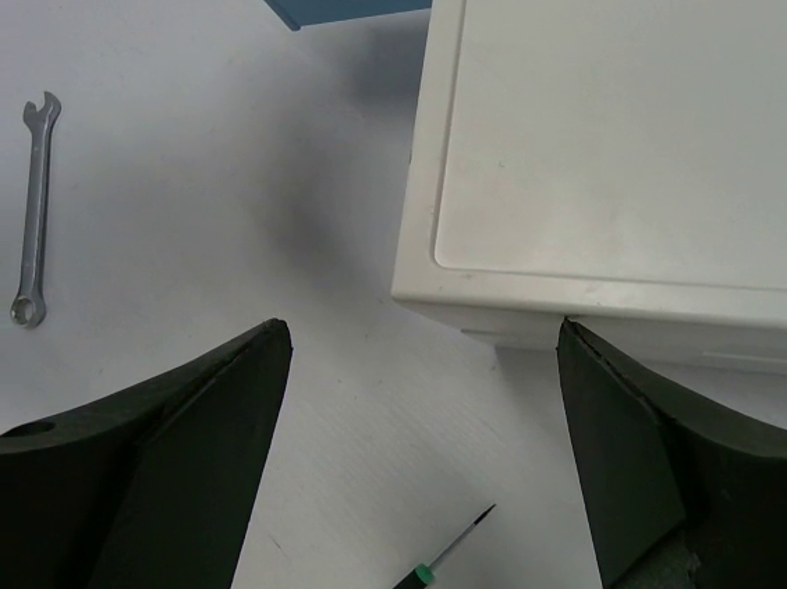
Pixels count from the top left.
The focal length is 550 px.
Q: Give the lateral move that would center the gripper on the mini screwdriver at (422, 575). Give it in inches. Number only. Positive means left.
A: 0.2
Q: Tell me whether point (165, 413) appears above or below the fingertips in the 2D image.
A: below
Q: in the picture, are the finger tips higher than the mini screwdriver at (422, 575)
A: yes
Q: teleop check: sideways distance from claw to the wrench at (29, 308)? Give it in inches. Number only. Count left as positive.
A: 11.5
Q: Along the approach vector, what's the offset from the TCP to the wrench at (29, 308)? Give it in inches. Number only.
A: 5.6
